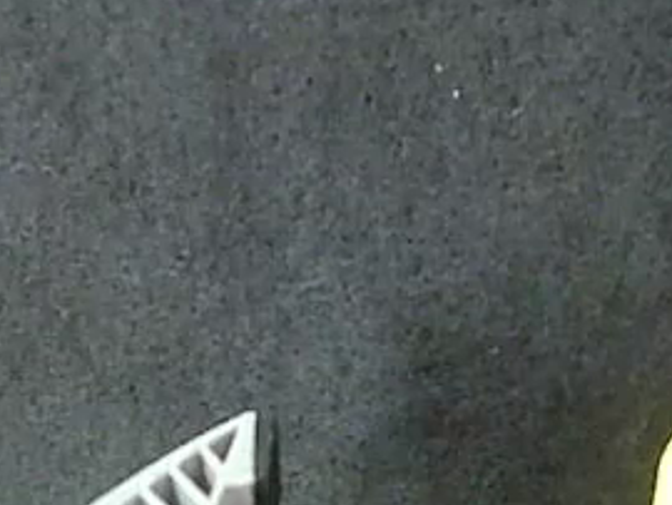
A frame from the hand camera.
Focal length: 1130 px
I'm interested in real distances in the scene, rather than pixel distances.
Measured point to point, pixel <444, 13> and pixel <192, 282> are 5 cm apart.
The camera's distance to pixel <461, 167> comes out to 14 cm.
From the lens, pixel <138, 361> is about 15 cm away.
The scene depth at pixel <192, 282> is 15 cm.
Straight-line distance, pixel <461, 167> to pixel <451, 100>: 1 cm.
